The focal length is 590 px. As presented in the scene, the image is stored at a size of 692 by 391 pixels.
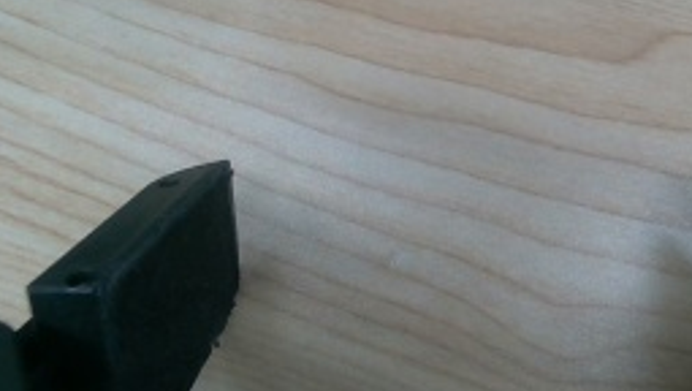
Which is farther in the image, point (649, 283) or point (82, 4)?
point (82, 4)

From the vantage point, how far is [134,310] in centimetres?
6.6

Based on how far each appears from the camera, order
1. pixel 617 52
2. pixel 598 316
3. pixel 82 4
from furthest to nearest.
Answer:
1. pixel 82 4
2. pixel 617 52
3. pixel 598 316

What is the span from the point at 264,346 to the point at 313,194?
0.093ft

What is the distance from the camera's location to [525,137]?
0.11 meters

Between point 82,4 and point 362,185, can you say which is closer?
point 362,185

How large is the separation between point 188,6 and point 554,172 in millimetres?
87

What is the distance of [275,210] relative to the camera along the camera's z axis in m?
0.11

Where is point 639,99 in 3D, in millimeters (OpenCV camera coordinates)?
(59, -19, 112)

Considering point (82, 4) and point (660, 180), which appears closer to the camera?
point (660, 180)

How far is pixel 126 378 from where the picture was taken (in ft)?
0.21

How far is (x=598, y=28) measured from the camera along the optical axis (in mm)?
120

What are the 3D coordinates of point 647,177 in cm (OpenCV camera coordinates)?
(5.6, -0.3, 10.4)

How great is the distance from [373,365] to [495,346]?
2.0cm

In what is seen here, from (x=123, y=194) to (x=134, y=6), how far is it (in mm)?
47

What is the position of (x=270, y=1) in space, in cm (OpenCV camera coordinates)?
(-1.7, -4.3, 13.2)

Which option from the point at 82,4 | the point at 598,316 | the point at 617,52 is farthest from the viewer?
the point at 82,4

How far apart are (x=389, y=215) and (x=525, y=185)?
0.085ft

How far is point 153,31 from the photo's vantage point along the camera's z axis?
0.432 feet

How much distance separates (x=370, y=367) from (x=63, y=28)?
0.10 metres

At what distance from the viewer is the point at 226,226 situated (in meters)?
0.09

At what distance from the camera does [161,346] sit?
0.07 m

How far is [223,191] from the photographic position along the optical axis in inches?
3.41
